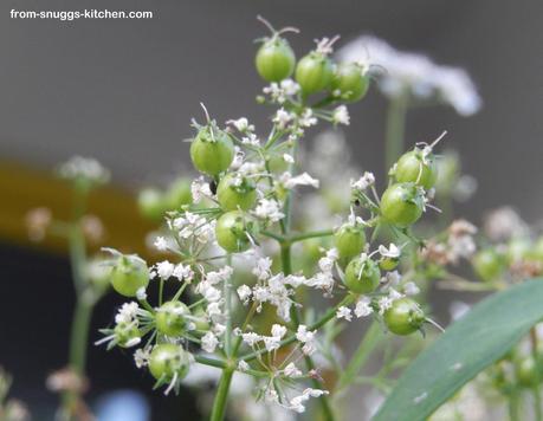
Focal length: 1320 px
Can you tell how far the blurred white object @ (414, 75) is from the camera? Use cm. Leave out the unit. 22.8
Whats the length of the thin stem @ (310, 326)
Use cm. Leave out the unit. 1.3
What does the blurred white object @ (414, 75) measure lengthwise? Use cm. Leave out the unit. 2.5
